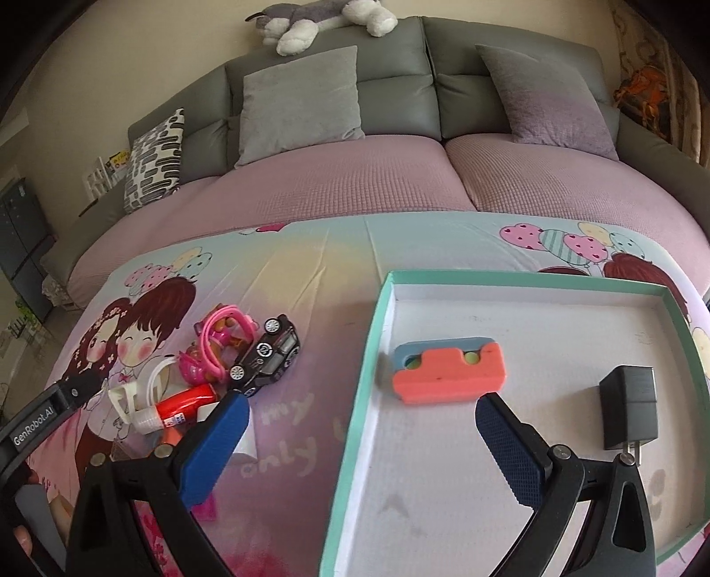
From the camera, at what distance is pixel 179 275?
0.321m

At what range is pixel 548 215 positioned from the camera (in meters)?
0.329

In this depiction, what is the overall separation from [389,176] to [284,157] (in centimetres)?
35.7

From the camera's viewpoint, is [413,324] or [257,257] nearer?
[413,324]

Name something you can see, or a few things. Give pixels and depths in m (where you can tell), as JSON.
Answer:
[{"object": "black charger", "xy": [627, 406]}, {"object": "teal-rimmed tray", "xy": [377, 337], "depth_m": 0.181}, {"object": "orange-and-blue block", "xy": [448, 370], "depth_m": 0.153}, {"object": "grey sofa", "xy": [399, 80], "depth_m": 0.637}, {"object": "toy car", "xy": [268, 357], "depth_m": 0.184}, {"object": "red tube", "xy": [184, 406], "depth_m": 0.165}]

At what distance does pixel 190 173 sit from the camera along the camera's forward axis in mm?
843

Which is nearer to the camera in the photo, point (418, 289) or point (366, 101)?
point (418, 289)

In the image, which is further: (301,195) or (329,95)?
(329,95)

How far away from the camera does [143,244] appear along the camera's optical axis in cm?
54.6

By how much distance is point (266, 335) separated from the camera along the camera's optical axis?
192 mm

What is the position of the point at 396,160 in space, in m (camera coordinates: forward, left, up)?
(0.491, -0.073, 0.313)

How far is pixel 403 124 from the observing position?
0.687 meters

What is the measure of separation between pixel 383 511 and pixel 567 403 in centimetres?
13.6

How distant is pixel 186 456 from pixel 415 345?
14.3 centimetres

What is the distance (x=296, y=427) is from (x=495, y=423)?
0.133 metres

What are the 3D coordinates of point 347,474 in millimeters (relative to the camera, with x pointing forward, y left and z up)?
(120, 6, -81)

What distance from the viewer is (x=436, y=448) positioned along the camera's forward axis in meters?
0.143

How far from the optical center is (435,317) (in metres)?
0.206
